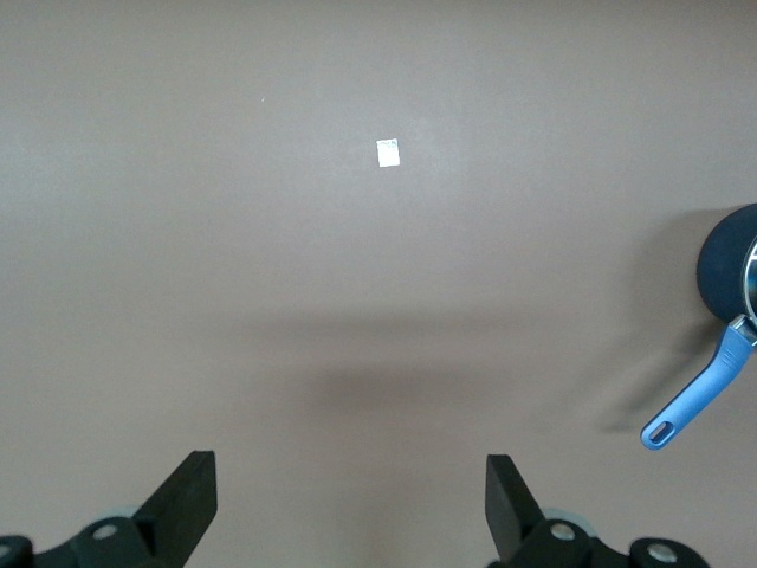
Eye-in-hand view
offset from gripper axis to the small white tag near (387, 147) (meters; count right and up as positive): 0.016, 0.197
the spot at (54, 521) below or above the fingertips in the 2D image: below
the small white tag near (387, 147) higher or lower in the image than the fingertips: higher
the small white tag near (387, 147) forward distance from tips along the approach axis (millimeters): 403
